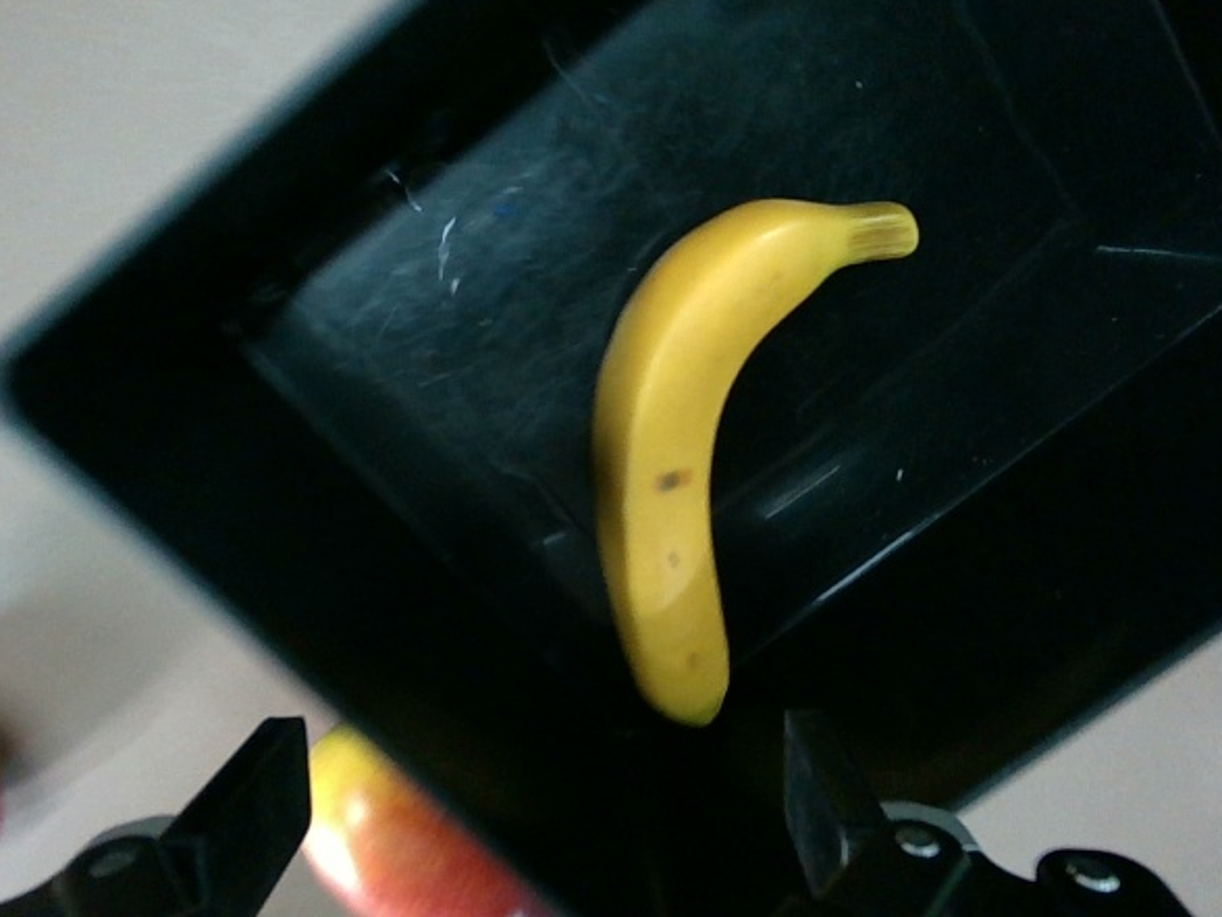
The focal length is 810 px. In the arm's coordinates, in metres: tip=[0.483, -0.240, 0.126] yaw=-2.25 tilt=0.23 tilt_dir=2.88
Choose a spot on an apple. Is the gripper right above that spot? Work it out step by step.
Apple: pixel (381, 845)
Where the gripper would land: (538, 496)
Error right in the picture ≈ -0.059 m
Error up in the picture ≈ -0.103 m
Picture right, in the arm's axes = (cos(yaw), sin(yaw)) = (cos(-2.25), sin(-2.25)) = (-0.628, -0.778)
Picture up, in the arm's axes = (-sin(yaw), cos(yaw)) = (0.778, -0.628)
Move = error right * picture right + error up * picture up = -0.059 * (-0.628, -0.778) + (-0.103) * (0.778, -0.628) = (-0.043, 0.111) m
Target = tip + move = (0.483, -0.240) + (-0.043, 0.111) = (0.440, -0.129) m
Distance to move = sqrt((-0.043)^2 + 0.111^2) = 0.119 m
Lined up (within 0.02 m)? 0.119 >= 0.02, so no
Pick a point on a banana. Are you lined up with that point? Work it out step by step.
Banana: pixel (742, 271)
Where the gripper would land: (538, 496)
Error right in the picture ≈ 0.063 m
Error up in the picture ≈ 0.081 m
Picture right, in the arm's axes = (cos(yaw), sin(yaw)) = (cos(-2.25), sin(-2.25)) = (-0.628, -0.778)
Picture up, in the arm's axes = (-sin(yaw), cos(yaw)) = (0.778, -0.628)
Move = error right * picture right + error up * picture up = 0.063 * (-0.628, -0.778) + 0.081 * (0.778, -0.628) = (0.023, -0.100) m
Target = tip + move = (0.483, -0.240) + (0.023, -0.100) = (0.506, -0.340) m
Distance to move = sqrt(0.023^2 + (-0.100)^2) = 0.103 m
Lined up (within 0.02 m)? 0.103 >= 0.02, so no
